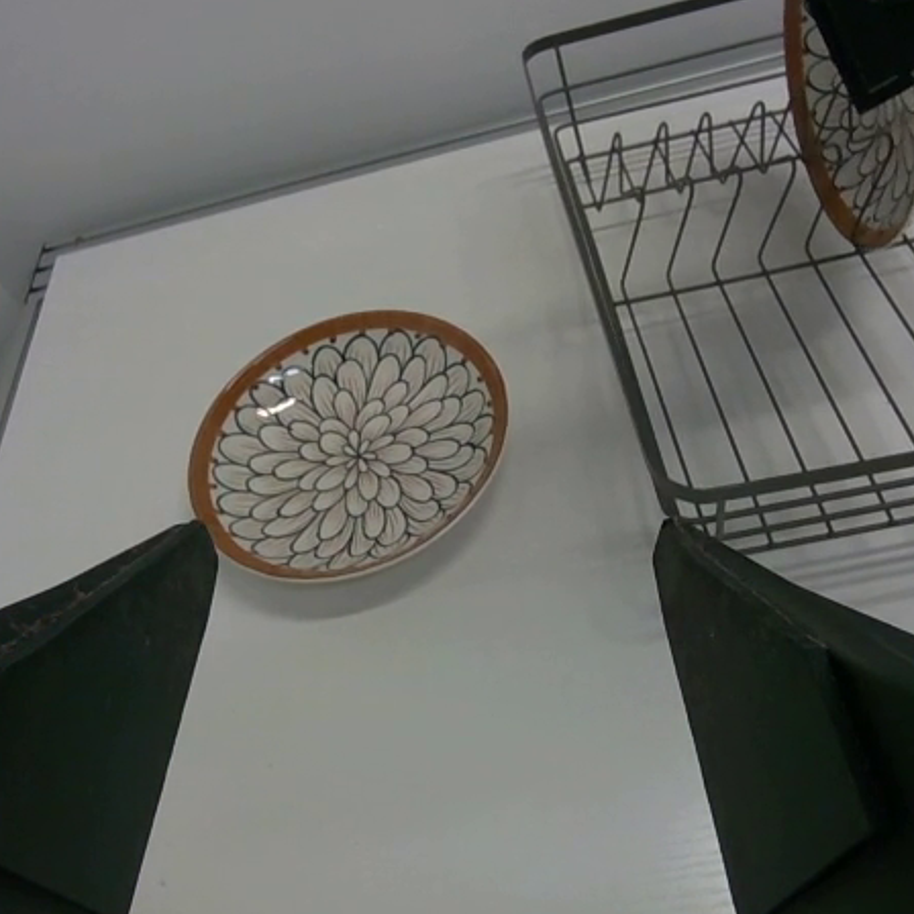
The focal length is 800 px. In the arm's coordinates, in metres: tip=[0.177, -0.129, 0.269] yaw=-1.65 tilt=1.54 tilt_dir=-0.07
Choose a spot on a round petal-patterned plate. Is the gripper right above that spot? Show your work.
Round petal-patterned plate: pixel (358, 437)
Spot straight below the gripper: (550, 852)
Error right in the image ≈ -0.108 m
Error up in the image ≈ 0.249 m
Image right, in the arm's axes = (cos(yaw), sin(yaw)) = (cos(-1.65), sin(-1.65)) = (-0.079, -0.997)
Image up, in the arm's axes = (-sin(yaw), cos(yaw)) = (0.997, -0.079)
Move = error right × image right + error up × image up = -0.108 × (-0.079, -0.997) + 0.249 × (0.997, -0.079) = (0.257, 0.088) m
Target = tip + move = (0.177, -0.129) + (0.257, 0.088) = (0.434, -0.041) m
Distance to move = √(0.257² + 0.088²) = 0.272 m
Lined up (within 0.02 m)? 0.272 ≥ 0.02, so no
